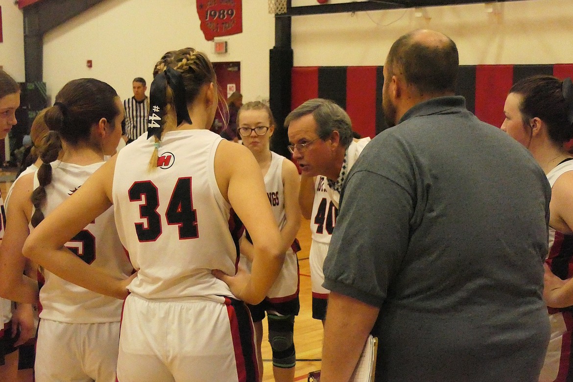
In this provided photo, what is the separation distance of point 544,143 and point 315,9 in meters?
8.45

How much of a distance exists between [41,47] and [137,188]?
15.6m

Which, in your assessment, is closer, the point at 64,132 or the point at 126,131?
the point at 64,132

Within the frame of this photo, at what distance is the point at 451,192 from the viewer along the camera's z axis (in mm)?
1486

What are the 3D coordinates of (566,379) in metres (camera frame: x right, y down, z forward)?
(1.09, 0.73, 2.36)

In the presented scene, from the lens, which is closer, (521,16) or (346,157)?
(346,157)

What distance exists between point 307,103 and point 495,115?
19.1 feet

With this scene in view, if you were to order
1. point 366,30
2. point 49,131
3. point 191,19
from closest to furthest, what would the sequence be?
1. point 49,131
2. point 366,30
3. point 191,19

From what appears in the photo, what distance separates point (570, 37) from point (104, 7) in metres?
10.6

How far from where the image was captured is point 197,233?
1.84 m

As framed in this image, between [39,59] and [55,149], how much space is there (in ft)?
49.5

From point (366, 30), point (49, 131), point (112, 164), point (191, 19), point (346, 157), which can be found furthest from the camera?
point (191, 19)

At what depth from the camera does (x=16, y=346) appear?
8.39ft

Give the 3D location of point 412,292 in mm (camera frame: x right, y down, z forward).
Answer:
(313, 253, 1517)

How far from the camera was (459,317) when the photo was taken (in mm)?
1490

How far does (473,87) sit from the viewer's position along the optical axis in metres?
8.61

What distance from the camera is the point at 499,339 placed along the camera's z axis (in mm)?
1494

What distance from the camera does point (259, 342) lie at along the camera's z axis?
3.62 metres

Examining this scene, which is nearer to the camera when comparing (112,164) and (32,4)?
(112,164)

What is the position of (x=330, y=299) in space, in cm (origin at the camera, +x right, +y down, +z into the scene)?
(11, 28, 154)

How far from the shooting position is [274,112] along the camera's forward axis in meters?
11.1

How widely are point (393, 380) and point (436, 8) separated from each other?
828 centimetres

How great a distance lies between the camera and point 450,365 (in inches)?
58.9
